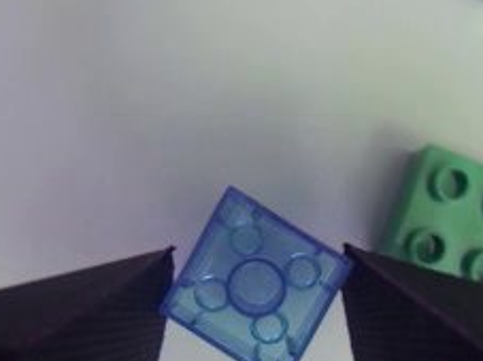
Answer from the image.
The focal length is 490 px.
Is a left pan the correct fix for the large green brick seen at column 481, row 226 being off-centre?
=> No
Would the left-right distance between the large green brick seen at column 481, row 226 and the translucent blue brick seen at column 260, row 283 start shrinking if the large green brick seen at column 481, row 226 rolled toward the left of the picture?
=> Yes
